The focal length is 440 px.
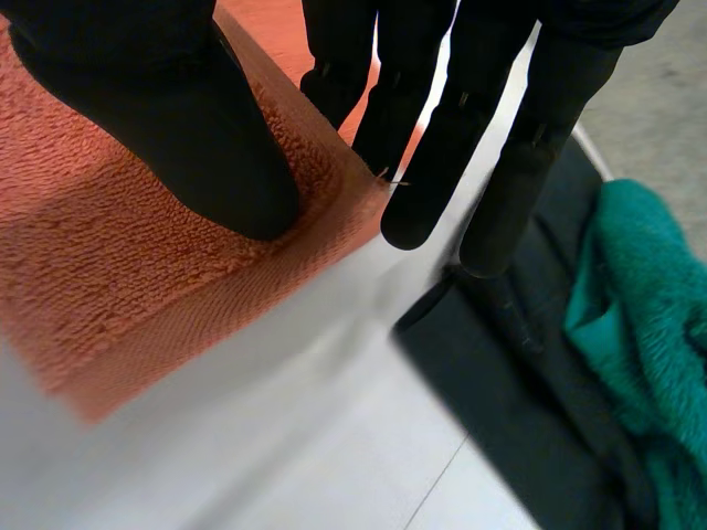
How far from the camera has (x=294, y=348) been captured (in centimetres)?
20.3

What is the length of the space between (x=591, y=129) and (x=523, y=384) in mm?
501

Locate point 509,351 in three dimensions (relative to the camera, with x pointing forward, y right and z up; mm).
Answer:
(239, 88, -50)

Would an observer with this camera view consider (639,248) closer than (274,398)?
No

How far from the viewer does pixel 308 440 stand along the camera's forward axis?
19.6cm

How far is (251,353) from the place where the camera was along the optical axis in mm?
190

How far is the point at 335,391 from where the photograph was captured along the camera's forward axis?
0.682 ft

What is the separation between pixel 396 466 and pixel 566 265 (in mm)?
149

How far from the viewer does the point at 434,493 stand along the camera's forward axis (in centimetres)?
22.2

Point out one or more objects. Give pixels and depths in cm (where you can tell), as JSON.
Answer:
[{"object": "dark garment", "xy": [519, 377], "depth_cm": 23.8}, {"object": "orange towel", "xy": [123, 266]}]

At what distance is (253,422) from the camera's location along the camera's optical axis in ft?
0.61

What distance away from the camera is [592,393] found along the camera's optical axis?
0.787 ft

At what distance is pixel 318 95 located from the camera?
130mm

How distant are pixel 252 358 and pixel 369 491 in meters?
0.09

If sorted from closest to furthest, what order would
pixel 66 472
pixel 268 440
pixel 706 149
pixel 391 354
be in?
pixel 66 472
pixel 268 440
pixel 391 354
pixel 706 149

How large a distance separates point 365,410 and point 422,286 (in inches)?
3.43

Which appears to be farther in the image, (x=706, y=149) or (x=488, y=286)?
(x=706, y=149)

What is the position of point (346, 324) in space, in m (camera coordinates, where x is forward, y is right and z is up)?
(0.221, -0.002, -0.032)
